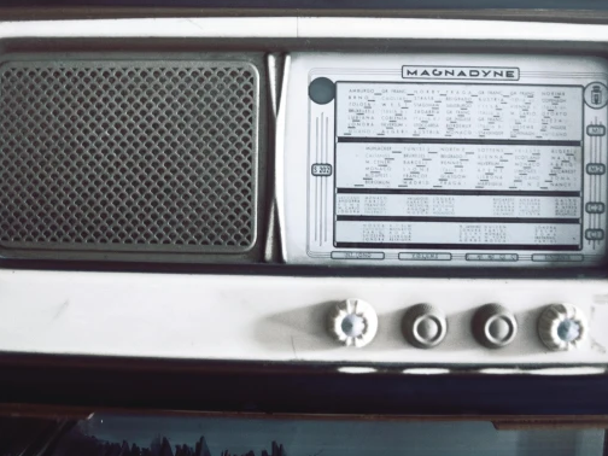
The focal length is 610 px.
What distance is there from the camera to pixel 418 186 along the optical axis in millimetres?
485

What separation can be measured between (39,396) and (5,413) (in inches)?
2.0

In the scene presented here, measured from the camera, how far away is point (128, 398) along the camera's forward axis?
1.57ft

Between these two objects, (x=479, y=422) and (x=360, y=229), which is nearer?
(x=360, y=229)

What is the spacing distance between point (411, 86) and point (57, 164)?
29cm

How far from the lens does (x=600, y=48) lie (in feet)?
1.57

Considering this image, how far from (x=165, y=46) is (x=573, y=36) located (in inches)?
12.5

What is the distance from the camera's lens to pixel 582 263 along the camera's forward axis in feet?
1.61

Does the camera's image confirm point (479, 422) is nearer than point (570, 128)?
No

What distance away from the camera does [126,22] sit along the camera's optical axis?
47 centimetres

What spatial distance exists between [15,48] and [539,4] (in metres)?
0.41

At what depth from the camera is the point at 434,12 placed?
1.55 feet

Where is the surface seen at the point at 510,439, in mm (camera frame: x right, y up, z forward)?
(183, -187, 544)

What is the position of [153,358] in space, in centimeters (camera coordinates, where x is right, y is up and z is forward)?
(-12, -10, 47)

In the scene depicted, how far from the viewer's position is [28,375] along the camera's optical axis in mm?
474

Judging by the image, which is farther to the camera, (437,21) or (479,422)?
(479,422)

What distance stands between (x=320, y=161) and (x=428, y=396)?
0.20 m

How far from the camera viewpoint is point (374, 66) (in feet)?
1.60

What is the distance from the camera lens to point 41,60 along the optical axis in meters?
0.48

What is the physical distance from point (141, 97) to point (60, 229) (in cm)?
12

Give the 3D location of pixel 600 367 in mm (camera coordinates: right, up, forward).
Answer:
(229, -108, 475)
